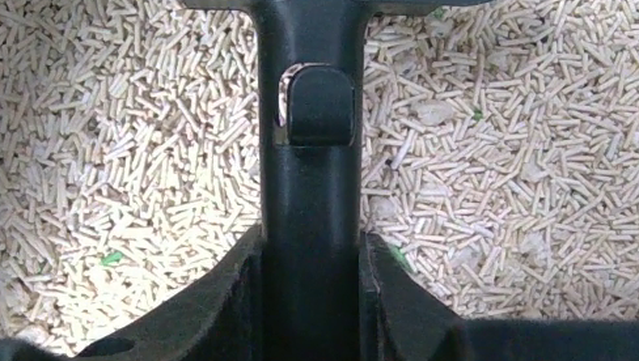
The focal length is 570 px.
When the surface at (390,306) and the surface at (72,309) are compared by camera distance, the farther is the surface at (72,309).
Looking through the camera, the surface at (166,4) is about 14.3 cm away.
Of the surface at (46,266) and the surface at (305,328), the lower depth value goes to the surface at (305,328).
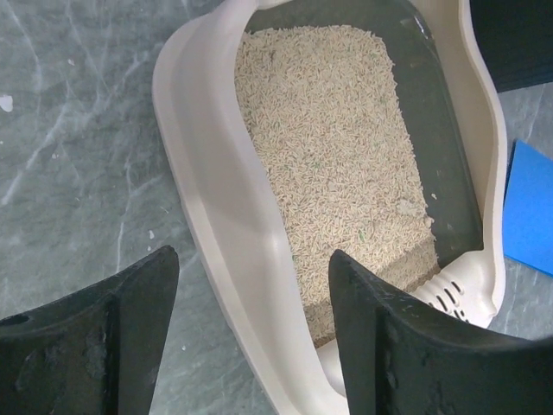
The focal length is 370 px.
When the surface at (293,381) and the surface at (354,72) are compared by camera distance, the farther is the surface at (354,72).
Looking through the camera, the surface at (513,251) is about 51.0 cm away.
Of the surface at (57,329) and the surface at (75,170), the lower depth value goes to the surface at (57,329).
